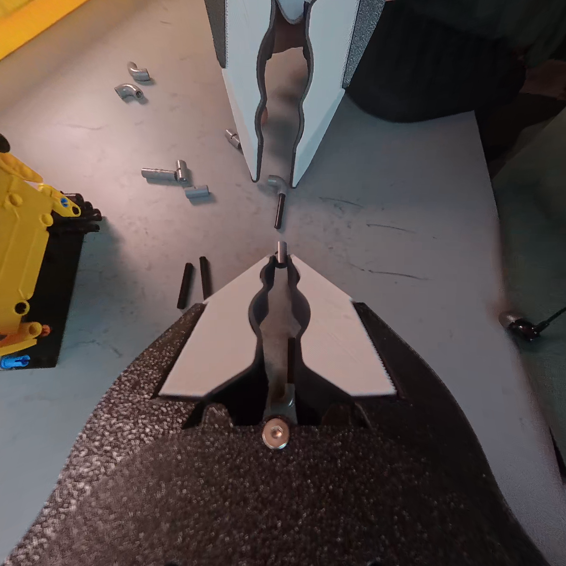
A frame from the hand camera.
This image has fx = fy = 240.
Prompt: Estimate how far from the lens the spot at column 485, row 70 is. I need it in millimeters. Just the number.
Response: 206

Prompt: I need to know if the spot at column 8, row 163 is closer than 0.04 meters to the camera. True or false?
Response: False.

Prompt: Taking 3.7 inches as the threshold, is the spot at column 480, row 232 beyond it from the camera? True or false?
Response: True.

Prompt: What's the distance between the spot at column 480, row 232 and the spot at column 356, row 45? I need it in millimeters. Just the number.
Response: 153

